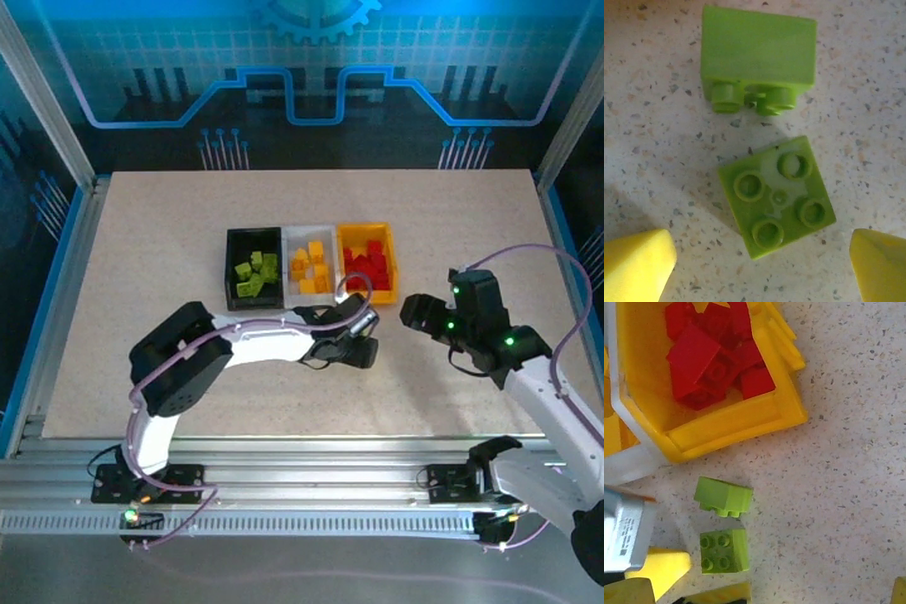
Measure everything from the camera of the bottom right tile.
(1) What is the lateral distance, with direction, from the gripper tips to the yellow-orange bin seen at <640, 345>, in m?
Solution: Looks like 0.102 m left.
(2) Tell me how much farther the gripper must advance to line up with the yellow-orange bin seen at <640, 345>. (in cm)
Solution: 21.2 cm along the approach axis.
